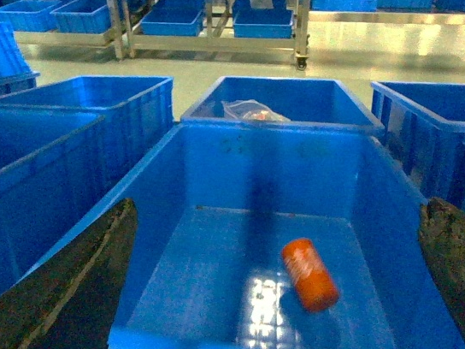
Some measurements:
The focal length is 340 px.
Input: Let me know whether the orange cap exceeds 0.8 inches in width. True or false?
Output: True.
